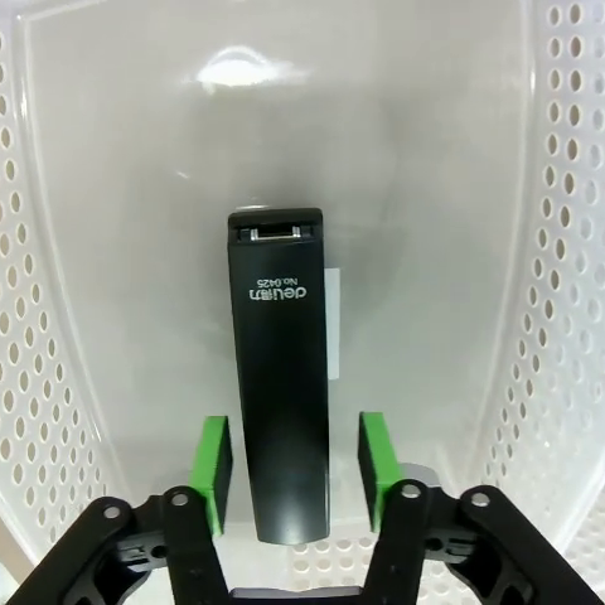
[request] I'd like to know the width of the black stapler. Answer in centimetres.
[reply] 2.6
